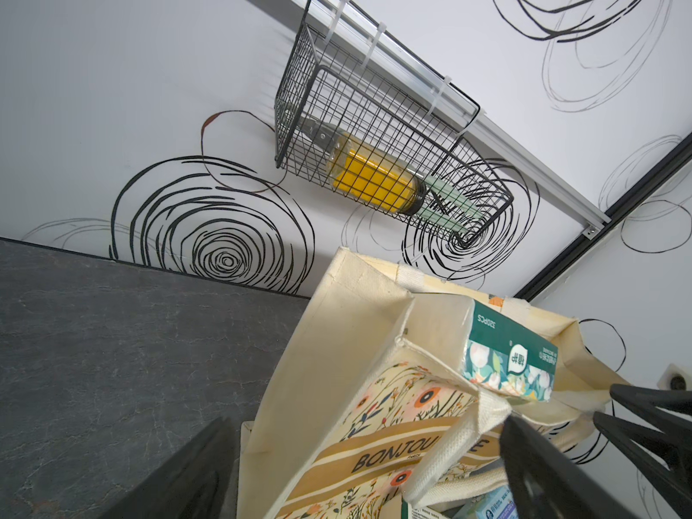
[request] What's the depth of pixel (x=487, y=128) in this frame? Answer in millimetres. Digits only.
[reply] 433
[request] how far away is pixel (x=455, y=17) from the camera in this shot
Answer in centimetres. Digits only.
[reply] 36.6
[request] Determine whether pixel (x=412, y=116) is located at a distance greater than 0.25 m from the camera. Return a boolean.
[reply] True
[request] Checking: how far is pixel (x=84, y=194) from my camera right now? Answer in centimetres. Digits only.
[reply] 43.6
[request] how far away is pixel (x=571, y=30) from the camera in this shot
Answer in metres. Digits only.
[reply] 0.397
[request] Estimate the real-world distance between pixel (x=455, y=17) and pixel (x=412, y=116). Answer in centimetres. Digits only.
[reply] 11.9
